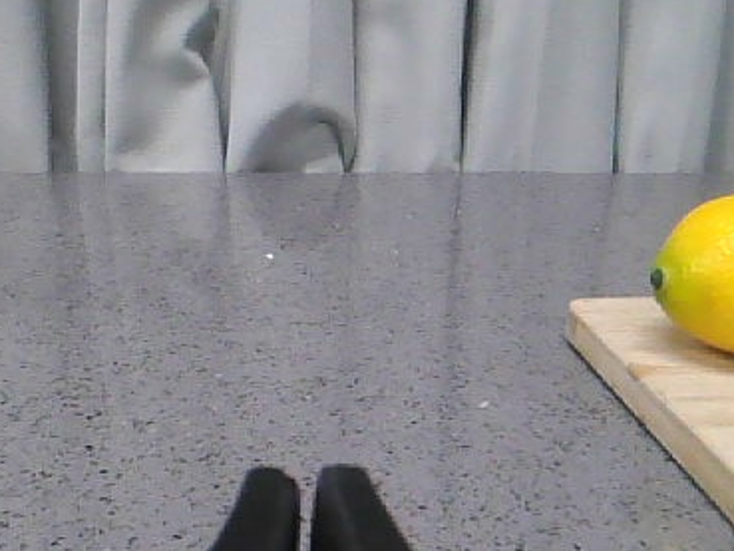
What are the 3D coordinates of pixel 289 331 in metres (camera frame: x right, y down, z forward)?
(-0.035, 0.025, 0.438)

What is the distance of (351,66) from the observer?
0.72m

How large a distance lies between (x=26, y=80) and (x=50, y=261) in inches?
8.46

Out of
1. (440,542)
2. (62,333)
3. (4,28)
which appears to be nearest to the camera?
(440,542)

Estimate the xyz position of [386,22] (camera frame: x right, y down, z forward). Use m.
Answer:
(0.014, -0.186, 0.722)

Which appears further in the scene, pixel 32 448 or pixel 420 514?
pixel 32 448

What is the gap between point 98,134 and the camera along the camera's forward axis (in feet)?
2.30

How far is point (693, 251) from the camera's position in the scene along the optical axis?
14.38 inches

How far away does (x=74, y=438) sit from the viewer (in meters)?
0.34

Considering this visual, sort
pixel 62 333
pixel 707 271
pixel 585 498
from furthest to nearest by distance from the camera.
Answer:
1. pixel 62 333
2. pixel 707 271
3. pixel 585 498

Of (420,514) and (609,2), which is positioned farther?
(609,2)

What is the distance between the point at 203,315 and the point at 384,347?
0.289ft

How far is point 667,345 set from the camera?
39.4cm

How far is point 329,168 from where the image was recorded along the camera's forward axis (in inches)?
29.14

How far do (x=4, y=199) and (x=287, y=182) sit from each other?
0.635 feet

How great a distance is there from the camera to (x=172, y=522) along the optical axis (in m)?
0.29

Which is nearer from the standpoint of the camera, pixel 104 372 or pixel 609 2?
pixel 104 372

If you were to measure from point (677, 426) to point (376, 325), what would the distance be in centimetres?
15.2

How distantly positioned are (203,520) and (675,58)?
583mm

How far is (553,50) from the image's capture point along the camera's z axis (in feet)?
2.40

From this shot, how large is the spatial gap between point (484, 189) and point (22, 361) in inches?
15.09

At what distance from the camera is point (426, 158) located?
752mm

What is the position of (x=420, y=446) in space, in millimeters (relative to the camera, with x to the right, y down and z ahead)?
(19, 60, 346)
